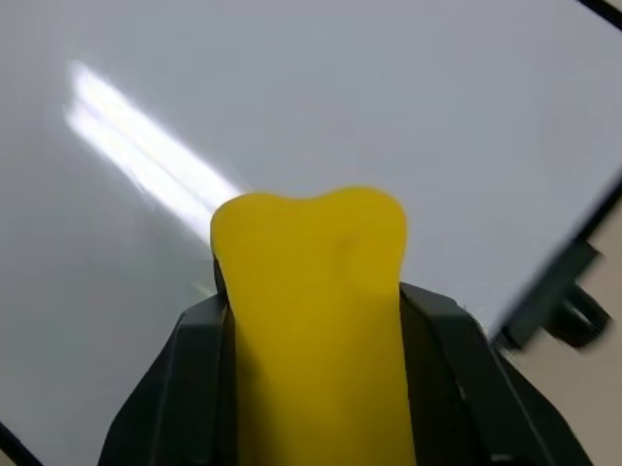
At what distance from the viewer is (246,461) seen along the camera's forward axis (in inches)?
3.16

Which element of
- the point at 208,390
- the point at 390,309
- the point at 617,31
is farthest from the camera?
the point at 617,31

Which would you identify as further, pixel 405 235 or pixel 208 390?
pixel 405 235

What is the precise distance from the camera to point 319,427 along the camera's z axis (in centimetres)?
8.2

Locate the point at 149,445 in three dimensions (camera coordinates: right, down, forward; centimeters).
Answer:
(-1.9, 2.5, 6.1)

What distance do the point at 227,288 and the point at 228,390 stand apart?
22mm

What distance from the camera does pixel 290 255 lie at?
0.096 meters

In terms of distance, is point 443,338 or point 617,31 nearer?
point 443,338

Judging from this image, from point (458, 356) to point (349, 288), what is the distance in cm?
2.5

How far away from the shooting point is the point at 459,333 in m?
0.077

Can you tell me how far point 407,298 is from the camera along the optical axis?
9.1 cm

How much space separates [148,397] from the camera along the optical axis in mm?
66

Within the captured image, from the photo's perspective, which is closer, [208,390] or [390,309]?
[208,390]

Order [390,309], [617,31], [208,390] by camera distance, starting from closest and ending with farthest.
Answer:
[208,390]
[390,309]
[617,31]

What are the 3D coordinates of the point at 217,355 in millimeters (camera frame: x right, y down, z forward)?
(-13, 17, 73)

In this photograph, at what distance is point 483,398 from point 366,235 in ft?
0.129

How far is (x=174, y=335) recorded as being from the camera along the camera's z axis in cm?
7.9

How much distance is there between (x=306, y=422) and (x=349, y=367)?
0.011 metres

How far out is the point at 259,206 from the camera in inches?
4.05

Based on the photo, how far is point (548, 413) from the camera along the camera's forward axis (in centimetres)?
6.8

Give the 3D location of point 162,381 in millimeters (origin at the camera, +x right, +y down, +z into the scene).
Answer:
(-19, 19, 68)
